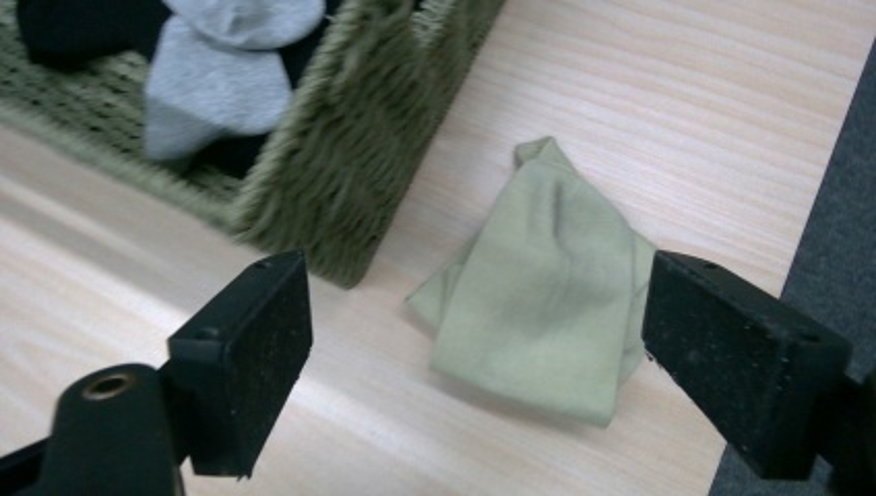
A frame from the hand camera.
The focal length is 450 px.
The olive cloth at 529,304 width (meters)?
0.094

